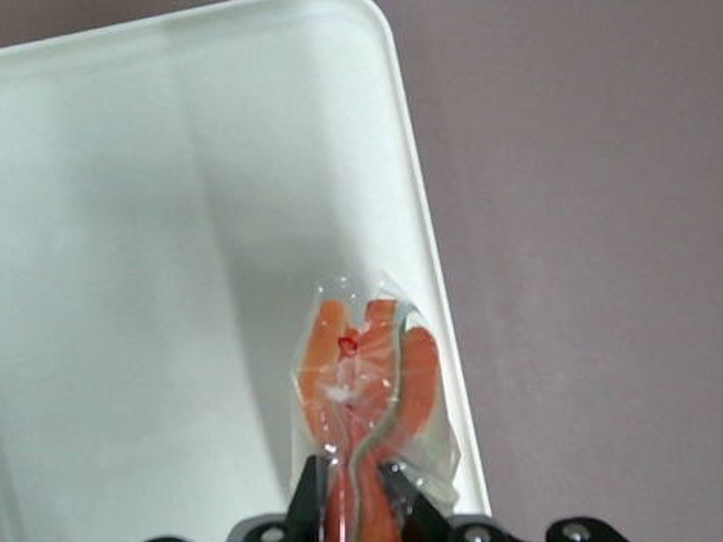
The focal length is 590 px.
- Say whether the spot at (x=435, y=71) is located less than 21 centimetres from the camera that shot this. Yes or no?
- no
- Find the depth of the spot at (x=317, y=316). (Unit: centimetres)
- Maybe 17.3 centimetres.
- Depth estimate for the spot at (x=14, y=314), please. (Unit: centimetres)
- 32.4 centimetres or so.
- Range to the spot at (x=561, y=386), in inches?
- Looks like 12.4 inches.
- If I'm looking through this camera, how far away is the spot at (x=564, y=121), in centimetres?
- I'd estimate 30.9 centimetres.
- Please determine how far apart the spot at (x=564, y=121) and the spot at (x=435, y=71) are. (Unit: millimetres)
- Approximately 74 millimetres.
